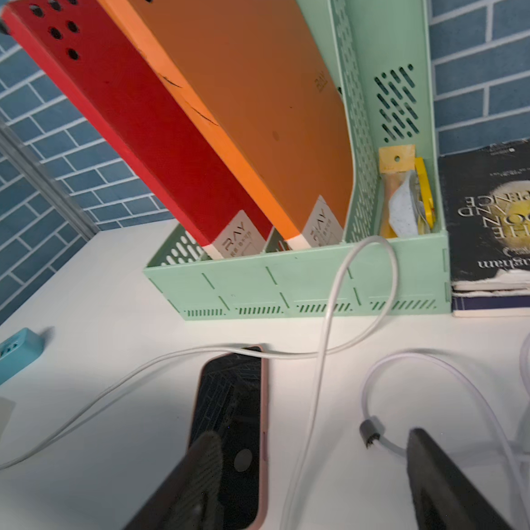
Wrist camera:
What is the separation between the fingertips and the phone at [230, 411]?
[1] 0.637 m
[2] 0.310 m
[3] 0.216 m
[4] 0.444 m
[3] 0.216 m
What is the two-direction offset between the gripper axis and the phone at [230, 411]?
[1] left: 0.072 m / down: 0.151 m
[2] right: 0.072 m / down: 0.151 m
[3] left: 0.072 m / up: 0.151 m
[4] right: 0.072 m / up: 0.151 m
[1] left: 0.072 m / down: 0.151 m
